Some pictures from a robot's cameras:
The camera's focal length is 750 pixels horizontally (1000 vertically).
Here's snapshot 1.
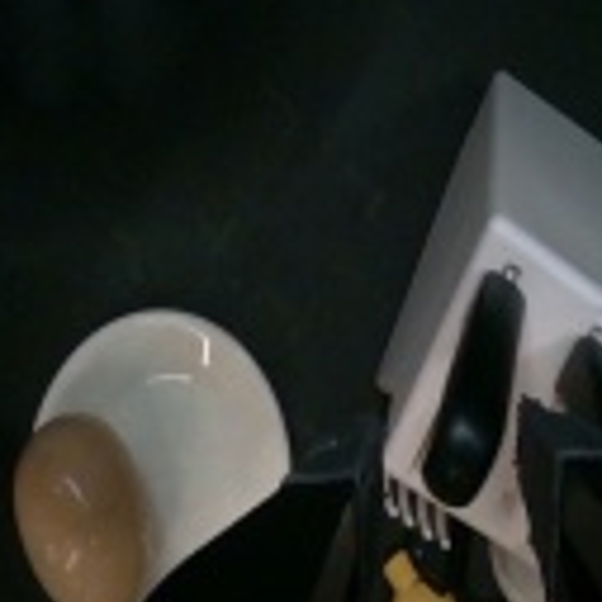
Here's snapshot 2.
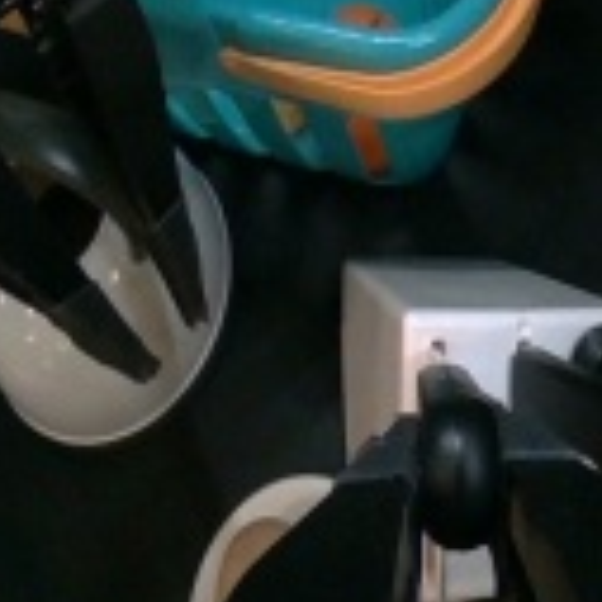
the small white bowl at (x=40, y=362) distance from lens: 0.346 meters
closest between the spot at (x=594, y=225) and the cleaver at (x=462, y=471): the cleaver at (x=462, y=471)
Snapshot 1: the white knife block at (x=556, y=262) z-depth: 0.182 meters
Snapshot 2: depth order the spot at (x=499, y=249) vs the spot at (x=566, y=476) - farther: the spot at (x=499, y=249)
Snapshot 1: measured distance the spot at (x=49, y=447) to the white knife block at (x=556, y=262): 0.182 meters
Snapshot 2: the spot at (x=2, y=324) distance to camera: 0.349 meters
